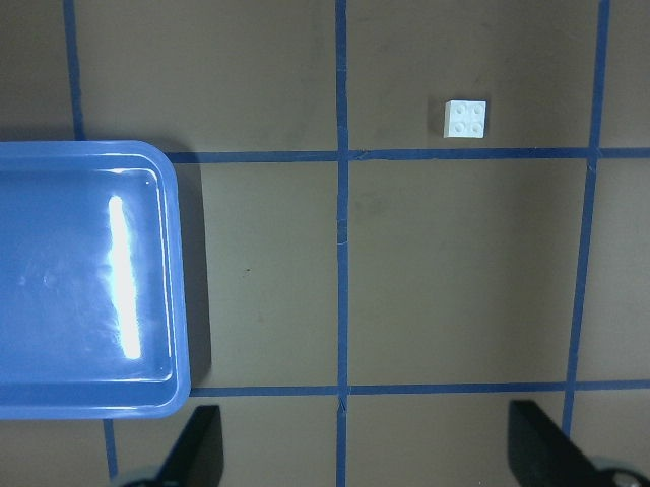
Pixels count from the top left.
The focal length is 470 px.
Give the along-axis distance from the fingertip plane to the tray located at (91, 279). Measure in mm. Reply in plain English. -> I'd say 300 mm.
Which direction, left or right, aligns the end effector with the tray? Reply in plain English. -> Left.
